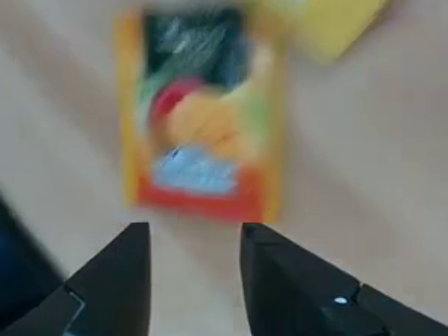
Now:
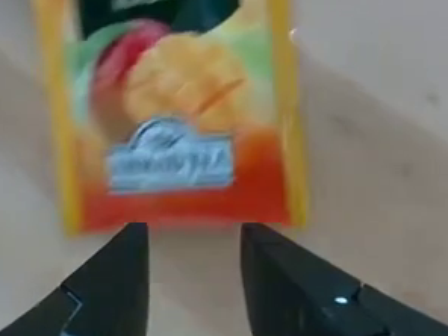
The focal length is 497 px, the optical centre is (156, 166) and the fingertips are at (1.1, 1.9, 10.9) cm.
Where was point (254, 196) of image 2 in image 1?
[245, 204]
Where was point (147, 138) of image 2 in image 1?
[181, 154]
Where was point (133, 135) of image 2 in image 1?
[173, 150]
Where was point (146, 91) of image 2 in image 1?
[183, 123]
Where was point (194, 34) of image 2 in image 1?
[219, 90]
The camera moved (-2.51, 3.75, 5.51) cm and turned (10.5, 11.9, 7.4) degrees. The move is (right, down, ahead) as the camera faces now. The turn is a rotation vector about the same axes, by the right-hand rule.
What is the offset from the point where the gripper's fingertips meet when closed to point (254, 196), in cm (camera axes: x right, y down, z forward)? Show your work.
Match in image 1: (245, 204)
Lens distortion: small
Corrected for the turn = (245, 204) rotated by (-10.5, -11.9, -7.4) degrees = (152, 291)
Disparity in x = 152 - 254 = -102 px
Pixels from centre = 152 - 156 = -4 px
Depth = (focal length * move right - pixels from centre * move ahead) / disparity = (497 * (-2.51) - (-4) * 5.51) / (-102) = (-1247.47 - (-22.04)) / (-102) = -1225.43 / (-102) = 12.0 cm
Right of the camera = (x - centre x) * depth / focal length = (254 - 156) * 12.0 / 497 = 2.4 cm
Down from the camera = (y - centre y) * depth / focal length = (196 - 166) * 12.0 / 497 = 0.7 cm
From the fingertips = (right, down, depth) - fingertips = (2.4, 0.7, 12.0) - (1.1, 1.9, 10.9) = (1.3, -1.2, 1.1) cm
Is that point where the fingertips would close? no
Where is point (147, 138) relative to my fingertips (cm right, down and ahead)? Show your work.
Match in image 1: (181, 154)
Lens distortion: small
Corrected for the turn = (181, 154) rotated by (-10.5, -11.9, -7.4) degrees = (81, 250)
Disparity in y = 250 - 138 = 112 px
Pixels from centre = 250 - 166 = 84 px
Depth = (focal length * move down - pixels from centre * move ahead) / disparity = (497 * 3.75 - 84 * 5.51) / 112 = (1863.75 - 462.84) / 112 = 1400.91 / 112 = 12.5 cm
Right of the camera = (x - centre x) * depth / focal length = (147 - 156) * 12.5 / 497 = -0.2 cm
Down from the camera = (y - centre y) * depth / focal length = (138 - 166) * 12.5 / 497 = -0.7 cm
From the fingertips = (right, down, depth) - fingertips = (-0.2, -0.7, 12.5) - (1.1, 1.9, 10.9) = (-1.3, -2.6, 1.6) cm
Is that point where the fingertips would close? no
